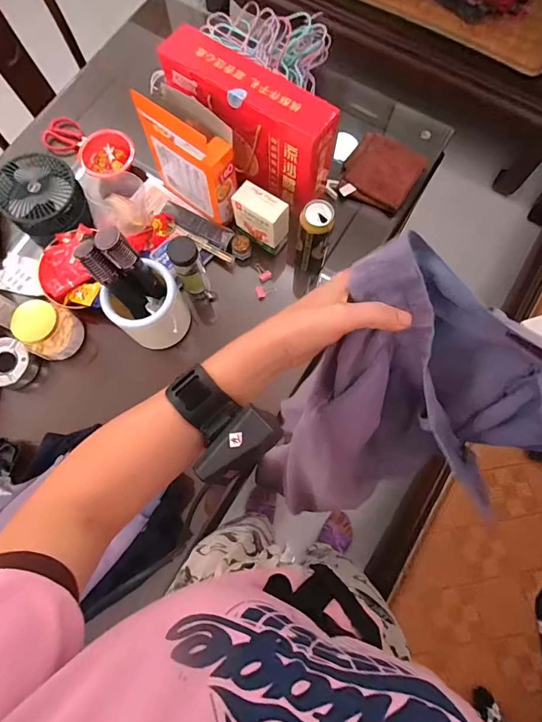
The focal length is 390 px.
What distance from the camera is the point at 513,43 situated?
1.146 m

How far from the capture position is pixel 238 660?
0.208m

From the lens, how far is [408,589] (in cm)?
81.6

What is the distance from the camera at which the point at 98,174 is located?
0.858m

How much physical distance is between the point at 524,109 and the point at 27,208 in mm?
1556

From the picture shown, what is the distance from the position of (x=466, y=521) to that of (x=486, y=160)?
1.350 metres

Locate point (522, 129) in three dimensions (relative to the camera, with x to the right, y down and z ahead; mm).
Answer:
(874, -805, 1369)

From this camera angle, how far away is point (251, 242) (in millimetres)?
845

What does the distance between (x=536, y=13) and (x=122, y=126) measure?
48.62 inches

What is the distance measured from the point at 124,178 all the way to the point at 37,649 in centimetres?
87.3

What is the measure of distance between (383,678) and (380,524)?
1.146 metres

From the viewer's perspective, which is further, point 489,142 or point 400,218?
point 489,142

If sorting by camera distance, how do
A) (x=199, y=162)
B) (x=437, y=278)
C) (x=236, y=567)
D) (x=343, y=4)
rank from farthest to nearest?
(x=343, y=4)
(x=199, y=162)
(x=236, y=567)
(x=437, y=278)

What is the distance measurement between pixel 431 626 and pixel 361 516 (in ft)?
1.763

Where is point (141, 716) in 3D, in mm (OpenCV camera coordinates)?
(-57, 156, 173)

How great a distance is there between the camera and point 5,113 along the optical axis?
3.451 ft

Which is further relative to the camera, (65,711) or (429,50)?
(429,50)

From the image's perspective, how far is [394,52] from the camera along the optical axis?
4.833 feet

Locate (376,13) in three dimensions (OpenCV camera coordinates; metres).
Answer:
(0.363, -1.196, 1.353)

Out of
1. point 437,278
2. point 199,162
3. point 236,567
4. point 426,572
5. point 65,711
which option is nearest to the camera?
point 65,711

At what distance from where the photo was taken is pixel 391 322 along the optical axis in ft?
0.911

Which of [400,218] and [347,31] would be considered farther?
[347,31]

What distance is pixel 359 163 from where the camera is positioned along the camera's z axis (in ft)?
2.926
